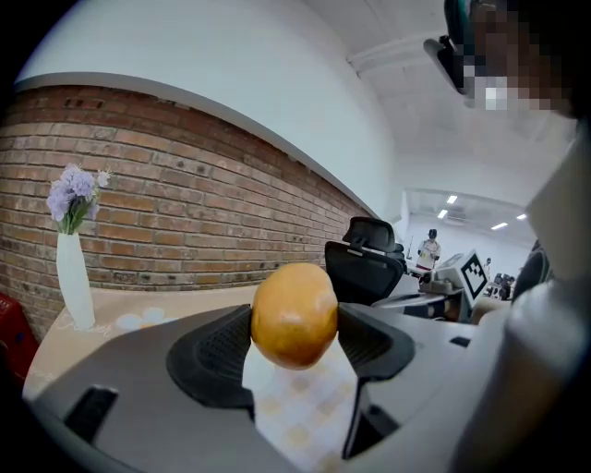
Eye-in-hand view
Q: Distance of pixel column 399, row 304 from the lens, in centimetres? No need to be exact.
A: 15 centimetres.
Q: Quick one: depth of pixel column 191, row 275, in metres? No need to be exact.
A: 0.53 metres.
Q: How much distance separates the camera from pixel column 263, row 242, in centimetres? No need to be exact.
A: 76 centimetres.
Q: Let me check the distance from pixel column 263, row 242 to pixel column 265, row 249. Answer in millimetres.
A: 47 millimetres.
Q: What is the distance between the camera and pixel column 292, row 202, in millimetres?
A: 851 millimetres.
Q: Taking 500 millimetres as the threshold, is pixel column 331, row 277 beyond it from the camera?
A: Yes.
